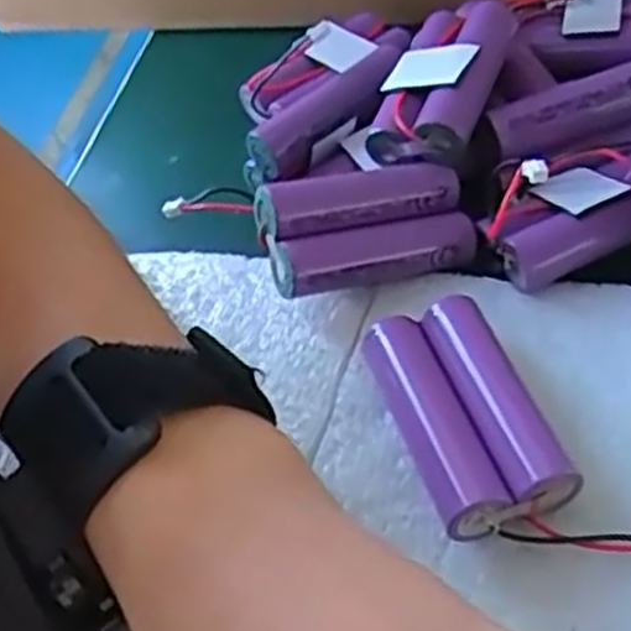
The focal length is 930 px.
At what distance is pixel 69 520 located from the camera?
0.711 ft

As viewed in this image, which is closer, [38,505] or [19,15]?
[38,505]

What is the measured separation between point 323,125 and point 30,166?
101 millimetres

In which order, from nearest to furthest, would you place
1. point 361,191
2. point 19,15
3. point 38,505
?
point 38,505 → point 361,191 → point 19,15

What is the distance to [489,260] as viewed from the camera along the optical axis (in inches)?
11.74

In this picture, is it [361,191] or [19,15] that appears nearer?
[361,191]

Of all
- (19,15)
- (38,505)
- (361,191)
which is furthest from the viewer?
(19,15)

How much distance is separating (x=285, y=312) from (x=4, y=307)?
0.290 feet

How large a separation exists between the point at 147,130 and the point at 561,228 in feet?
0.592

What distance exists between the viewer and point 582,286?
0.940ft

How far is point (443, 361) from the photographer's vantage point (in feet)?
0.851

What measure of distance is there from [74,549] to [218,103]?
0.754ft

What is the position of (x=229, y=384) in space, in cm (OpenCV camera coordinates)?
(-2.0, 1.6, 22.1)

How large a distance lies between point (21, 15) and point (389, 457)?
0.975 feet

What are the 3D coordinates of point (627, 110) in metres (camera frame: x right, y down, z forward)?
(0.105, -0.069, 0.311)

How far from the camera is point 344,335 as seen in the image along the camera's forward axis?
287 millimetres

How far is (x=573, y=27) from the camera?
0.351 meters

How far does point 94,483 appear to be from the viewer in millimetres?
203

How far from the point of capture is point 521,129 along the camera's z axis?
30.3cm

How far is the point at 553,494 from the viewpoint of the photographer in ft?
0.759

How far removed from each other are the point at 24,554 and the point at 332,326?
0.114 metres

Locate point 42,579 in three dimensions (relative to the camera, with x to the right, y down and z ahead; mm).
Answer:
(-63, 61, 216)
